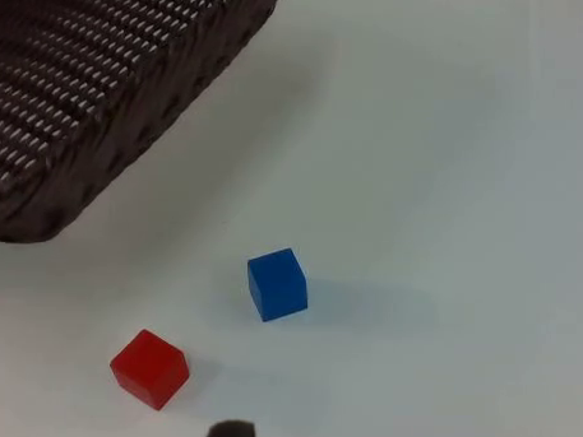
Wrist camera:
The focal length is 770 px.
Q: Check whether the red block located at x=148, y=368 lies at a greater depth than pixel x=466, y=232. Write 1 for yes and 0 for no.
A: 0
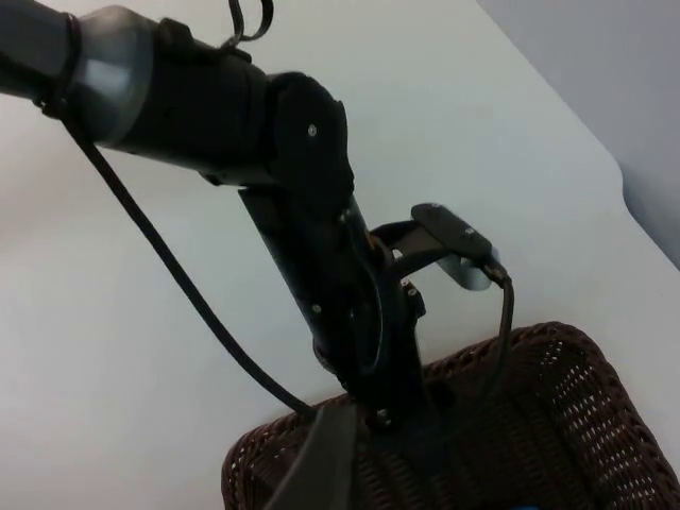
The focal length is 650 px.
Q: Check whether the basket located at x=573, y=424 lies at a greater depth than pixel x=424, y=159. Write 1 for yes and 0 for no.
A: 0
